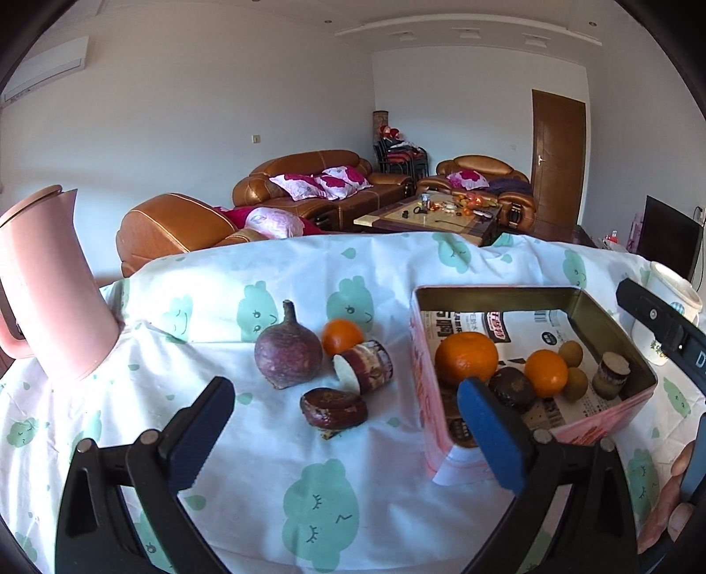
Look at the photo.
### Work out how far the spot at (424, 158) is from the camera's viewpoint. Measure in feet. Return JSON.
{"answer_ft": 12.1}

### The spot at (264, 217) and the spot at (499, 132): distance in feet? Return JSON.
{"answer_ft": 12.6}

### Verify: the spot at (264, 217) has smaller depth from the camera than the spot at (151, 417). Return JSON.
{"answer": false}

